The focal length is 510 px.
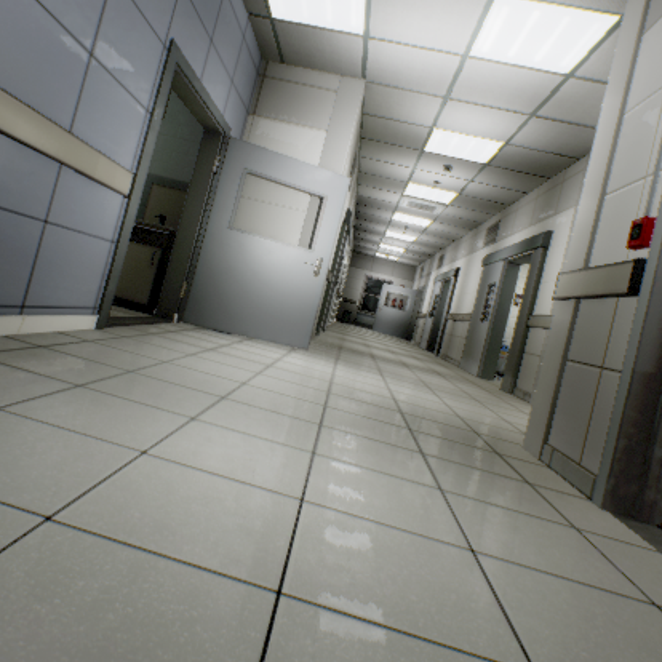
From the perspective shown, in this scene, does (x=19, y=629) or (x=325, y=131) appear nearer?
(x=19, y=629)

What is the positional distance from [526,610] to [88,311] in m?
3.16

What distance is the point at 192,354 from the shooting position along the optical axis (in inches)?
143

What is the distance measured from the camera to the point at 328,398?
3318 mm

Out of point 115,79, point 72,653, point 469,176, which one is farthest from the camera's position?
point 469,176

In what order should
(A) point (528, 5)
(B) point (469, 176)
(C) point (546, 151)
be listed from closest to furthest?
(A) point (528, 5), (C) point (546, 151), (B) point (469, 176)

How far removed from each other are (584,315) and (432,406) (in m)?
1.50

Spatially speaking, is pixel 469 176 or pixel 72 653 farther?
pixel 469 176

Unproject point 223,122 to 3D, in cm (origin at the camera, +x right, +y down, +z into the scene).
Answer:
(-112, -217, 503)

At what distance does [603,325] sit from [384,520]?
1.84m

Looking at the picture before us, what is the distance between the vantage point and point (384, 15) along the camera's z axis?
4.47 m

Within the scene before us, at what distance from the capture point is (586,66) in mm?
4640

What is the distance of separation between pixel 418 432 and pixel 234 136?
13.6 feet

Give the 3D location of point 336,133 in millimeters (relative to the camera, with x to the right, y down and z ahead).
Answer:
(61, -2377, 5914)

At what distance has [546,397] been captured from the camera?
324 centimetres

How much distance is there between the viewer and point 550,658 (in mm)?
1125

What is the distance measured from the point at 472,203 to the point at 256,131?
5765 millimetres

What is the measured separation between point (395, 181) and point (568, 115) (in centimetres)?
455

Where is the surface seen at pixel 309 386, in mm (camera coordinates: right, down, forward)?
(-159, 364, 3612)

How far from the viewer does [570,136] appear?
6.21 metres

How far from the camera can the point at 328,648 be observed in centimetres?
95

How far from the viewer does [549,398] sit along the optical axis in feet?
10.5

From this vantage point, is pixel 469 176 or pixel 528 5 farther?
pixel 469 176
